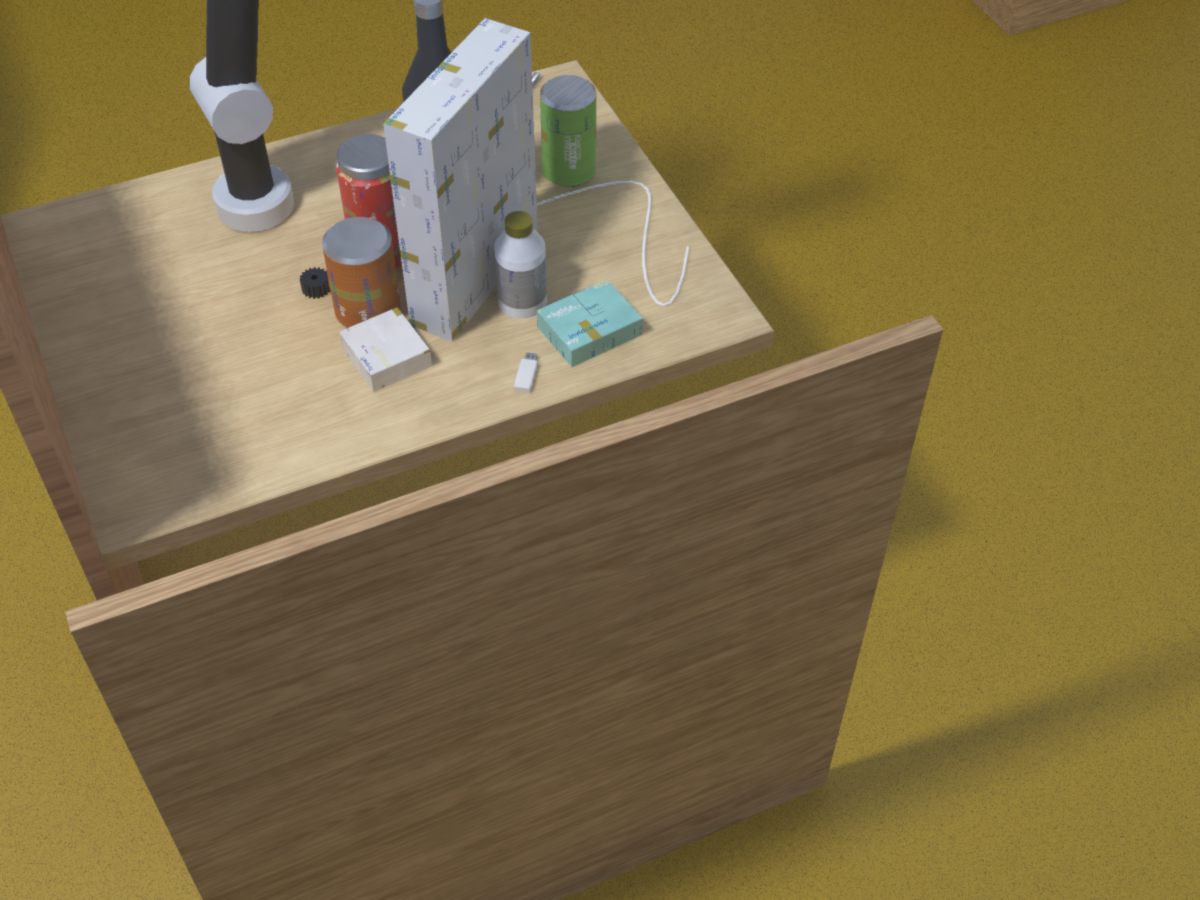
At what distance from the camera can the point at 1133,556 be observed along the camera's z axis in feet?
7.459

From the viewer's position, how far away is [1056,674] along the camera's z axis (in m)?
2.141

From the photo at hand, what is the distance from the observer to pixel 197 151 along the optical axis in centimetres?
286.9

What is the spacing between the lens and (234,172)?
1.722 meters

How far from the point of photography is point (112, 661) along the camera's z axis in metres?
1.189

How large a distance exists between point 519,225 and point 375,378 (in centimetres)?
22.4

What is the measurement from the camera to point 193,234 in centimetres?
176.7

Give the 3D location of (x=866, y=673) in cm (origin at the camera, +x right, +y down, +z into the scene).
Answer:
(38.0, 31.9, 214.1)

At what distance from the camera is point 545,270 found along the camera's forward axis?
1.656 m

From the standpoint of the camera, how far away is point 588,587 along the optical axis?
1410mm

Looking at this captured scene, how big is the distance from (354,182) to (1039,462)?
1271mm

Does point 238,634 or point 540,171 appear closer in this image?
point 238,634

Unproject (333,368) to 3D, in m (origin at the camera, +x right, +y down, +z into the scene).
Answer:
(-0.290, -0.089, 1.632)

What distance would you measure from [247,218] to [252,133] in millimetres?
115

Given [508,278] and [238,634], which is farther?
[508,278]

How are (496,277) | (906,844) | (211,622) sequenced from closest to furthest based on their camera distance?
(211,622), (496,277), (906,844)

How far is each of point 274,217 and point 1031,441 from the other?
1.288 meters
